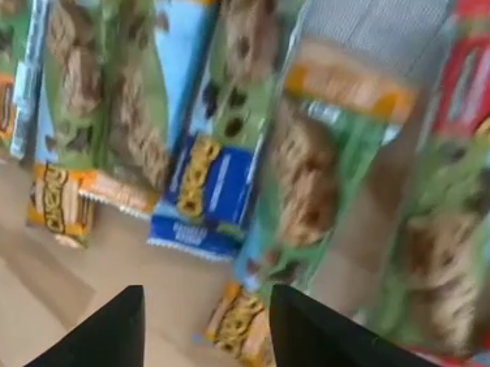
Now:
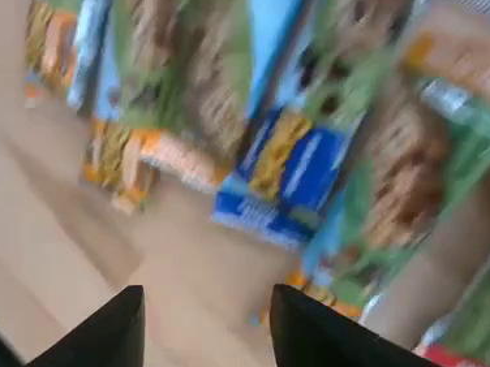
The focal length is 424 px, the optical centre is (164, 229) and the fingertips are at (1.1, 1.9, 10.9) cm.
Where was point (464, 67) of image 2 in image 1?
[334, 87]
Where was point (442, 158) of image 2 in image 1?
[331, 162]
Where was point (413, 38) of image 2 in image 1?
[292, 68]
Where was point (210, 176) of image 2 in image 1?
[144, 203]
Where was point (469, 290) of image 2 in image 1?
[379, 276]
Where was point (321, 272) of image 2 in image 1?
[249, 277]
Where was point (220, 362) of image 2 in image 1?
out of view
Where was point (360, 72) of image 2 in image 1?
[253, 98]
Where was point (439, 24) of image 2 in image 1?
[310, 55]
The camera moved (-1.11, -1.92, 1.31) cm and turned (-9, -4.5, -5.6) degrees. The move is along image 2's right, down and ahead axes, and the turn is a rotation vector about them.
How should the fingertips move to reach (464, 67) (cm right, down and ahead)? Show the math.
In image 1: (334, 87)
Lens distortion: small
With the camera's turn undone = (334, 87) rotated by (9, 4.5, 5.6) degrees = (405, 22)
Parallax in x = 405 - 464 = -59 px
Pixels from centre = 405 - 164 = 241 px
Depth = (focal length * move right - pixels from centre * move ahead) / parallax = (424 * (-1.11) - 241 * 1.31) / (-59) = (-470.64 - 315.71) / (-59) = -786.35 / (-59) = 13.3 cm
Right of the camera = (x - centre x) * depth / focal length = (464 - 164) * 13.3 / 424 = 9.4 cm
Down from the camera = (y - centre y) * depth / focal length = (67 - 229) * 13.3 / 424 = -5.1 cm
From the fingertips = (right, down, depth) - fingertips = (9.4, -5.1, 13.3) - (1.1, 1.9, 10.9) = (8.3, -7.0, 2.4) cm
Between the fingers? no
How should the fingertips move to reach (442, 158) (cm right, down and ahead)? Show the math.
In image 1: (331, 162)
Lens distortion: small
With the camera's turn undone = (331, 162) rotated by (9, 4.5, 5.6) degrees = (387, 108)
Parallax in x = 387 - 442 = -55 px
Pixels from centre = 387 - 164 = 223 px
Depth = (focal length * move right - pixels from centre * move ahead) / parallax = (424 * (-1.11) - 223 * 1.31) / (-55) = (-470.64 - 292.13) / (-55) = -762.77 / (-55) = 13.9 cm
Right of the camera = (x - centre x) * depth / focal length = (442 - 164) * 13.9 / 424 = 9.1 cm
Down from the camera = (y - centre y) * depth / focal length = (158 - 229) * 13.9 / 424 = -2.3 cm
From the fingertips = (right, down, depth) - fingertips = (9.1, -2.3, 13.9) - (1.1, 1.9, 10.9) = (8.0, -4.2, 3.0) cm
Between the fingers? no
